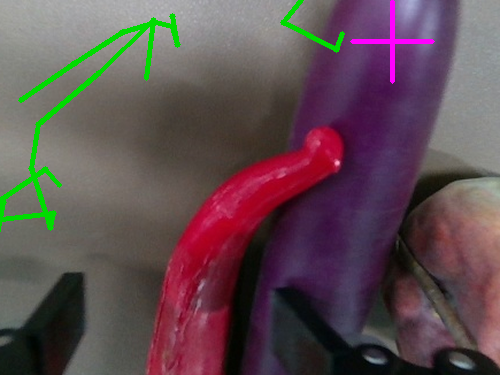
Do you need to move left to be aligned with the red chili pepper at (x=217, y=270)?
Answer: no
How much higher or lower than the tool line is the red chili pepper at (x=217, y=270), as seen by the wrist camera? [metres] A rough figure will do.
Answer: up 0.02 m
